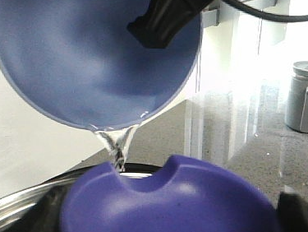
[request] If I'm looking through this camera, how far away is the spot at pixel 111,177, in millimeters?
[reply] 125mm
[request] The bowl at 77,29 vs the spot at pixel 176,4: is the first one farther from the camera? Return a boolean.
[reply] True
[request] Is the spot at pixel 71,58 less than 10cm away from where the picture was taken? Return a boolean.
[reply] False
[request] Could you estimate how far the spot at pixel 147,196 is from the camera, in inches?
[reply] 5.0in
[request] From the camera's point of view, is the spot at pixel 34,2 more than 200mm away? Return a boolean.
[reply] True
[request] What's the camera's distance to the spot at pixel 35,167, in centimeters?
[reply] 58.8cm
